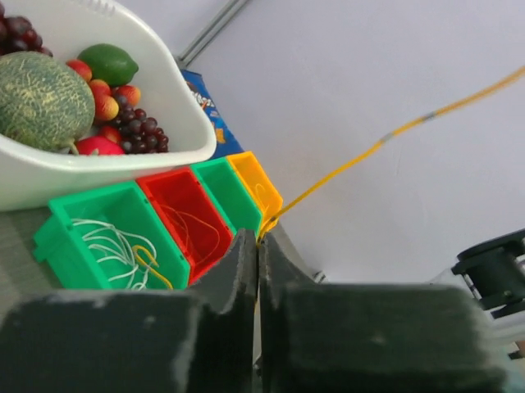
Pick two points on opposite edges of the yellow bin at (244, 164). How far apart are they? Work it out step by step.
Physical size ≈ 15.7 cm
Opposite edges: (242, 153), (272, 215)
Size in pixels = sqrt((272 - 242)^2 + (215 - 153)^2) = 69 px
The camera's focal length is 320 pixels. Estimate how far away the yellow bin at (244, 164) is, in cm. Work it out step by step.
Distance from the camera = focal length * physical size / size in pixels = 320 * 15.7 / 69 = 72.8 cm
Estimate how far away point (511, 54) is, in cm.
63.0
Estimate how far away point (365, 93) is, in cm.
75.6
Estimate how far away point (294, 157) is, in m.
0.854
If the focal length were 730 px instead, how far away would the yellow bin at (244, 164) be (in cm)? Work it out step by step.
Distance from the camera = focal length * physical size / size in pixels = 730 * 15.7 / 69 = 166.1 cm
